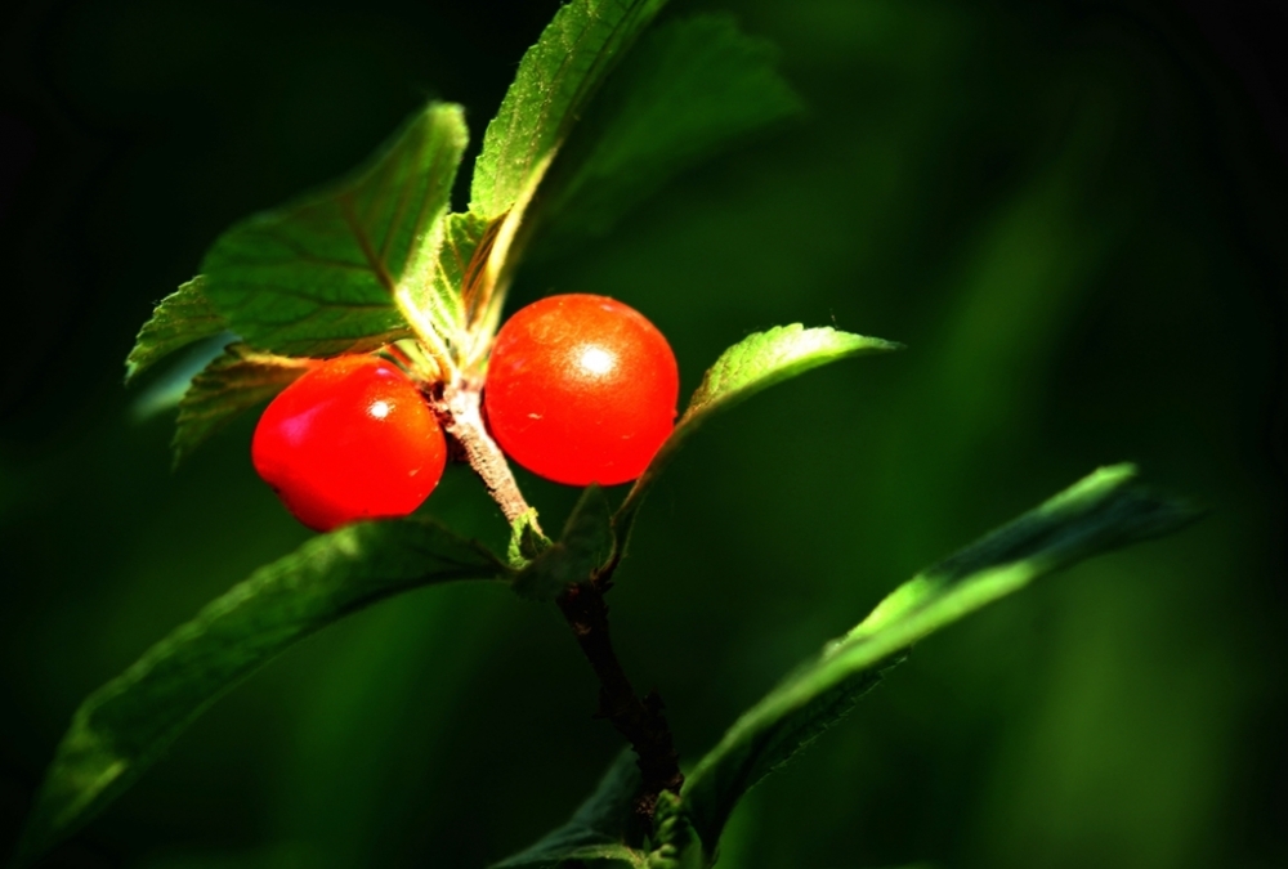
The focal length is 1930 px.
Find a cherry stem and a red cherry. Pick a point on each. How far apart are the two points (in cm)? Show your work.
Cherry stem: at (580, 617), depth ≈ 11.1 cm
Red cherry: at (350, 443), depth ≈ 11.2 cm
Gap in the image plane ≈ 1.7 cm
Depth gap = 11.2 - 11.1 = 0.1 cm
Total distance = √(gap in the image plane² + depth gap²) = √(1.7² + 0.1²) = 1.7 cm
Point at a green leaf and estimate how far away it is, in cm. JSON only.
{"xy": [913, 619], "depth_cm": 9.6}
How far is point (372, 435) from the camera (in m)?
0.112
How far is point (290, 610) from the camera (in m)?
0.100
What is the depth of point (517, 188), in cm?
11.6
